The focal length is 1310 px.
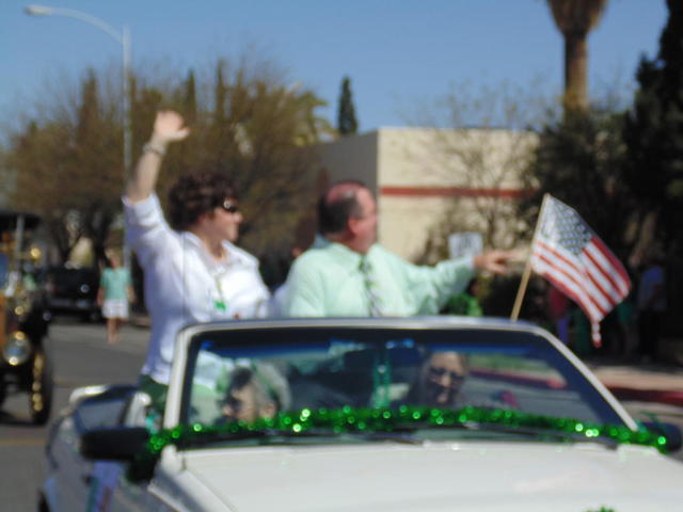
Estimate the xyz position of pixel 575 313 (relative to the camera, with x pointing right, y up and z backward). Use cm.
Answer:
(421, -103, -2348)

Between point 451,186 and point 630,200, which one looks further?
point 451,186

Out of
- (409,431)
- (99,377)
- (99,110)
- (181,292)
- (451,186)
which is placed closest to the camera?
(409,431)

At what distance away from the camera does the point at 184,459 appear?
11.5 feet

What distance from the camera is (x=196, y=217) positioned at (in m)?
5.58

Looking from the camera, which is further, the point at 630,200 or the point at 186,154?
the point at 186,154

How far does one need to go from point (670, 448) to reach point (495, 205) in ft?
112

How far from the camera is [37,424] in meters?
12.5

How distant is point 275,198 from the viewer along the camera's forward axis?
4500 cm

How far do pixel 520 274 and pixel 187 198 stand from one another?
24761 mm

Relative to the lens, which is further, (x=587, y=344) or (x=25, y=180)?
(x=25, y=180)

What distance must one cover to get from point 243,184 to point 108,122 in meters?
6.66

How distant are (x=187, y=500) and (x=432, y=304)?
2.67 metres

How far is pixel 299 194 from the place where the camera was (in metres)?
45.2

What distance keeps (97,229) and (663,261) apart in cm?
3675

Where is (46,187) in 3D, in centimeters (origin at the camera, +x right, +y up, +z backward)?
(-1181, 276, -5231)

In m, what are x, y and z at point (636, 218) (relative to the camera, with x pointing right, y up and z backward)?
(6.36, 0.82, -28.16)

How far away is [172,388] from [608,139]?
26.8 m

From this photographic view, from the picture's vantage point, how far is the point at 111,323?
1117 inches

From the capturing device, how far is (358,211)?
561 centimetres

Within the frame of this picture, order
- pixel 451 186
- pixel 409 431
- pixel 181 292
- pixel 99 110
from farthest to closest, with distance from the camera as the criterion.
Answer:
1. pixel 99 110
2. pixel 451 186
3. pixel 181 292
4. pixel 409 431

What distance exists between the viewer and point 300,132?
150 feet

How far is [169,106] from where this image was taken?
45.1 metres
